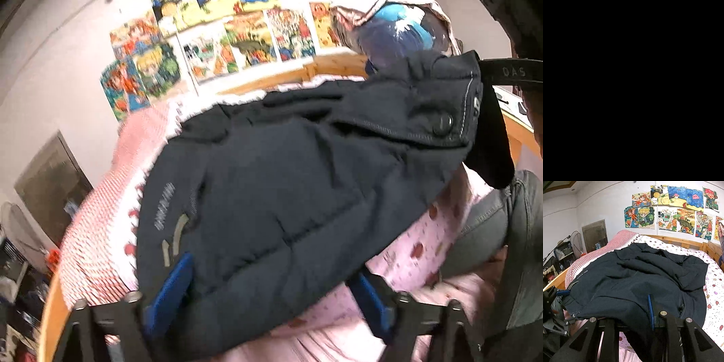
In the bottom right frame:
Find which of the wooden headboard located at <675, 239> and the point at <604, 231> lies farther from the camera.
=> The point at <604, 231> is further.
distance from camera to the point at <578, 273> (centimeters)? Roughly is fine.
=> Roughly 32 centimeters from the viewpoint.
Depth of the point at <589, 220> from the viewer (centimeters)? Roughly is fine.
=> The camera is 159 centimeters from the point at <589, 220>.
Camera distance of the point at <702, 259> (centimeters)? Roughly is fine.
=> Roughly 47 centimeters.
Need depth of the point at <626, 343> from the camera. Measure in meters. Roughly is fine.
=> Its depth is about 0.18 meters.
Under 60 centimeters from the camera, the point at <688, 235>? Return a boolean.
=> false
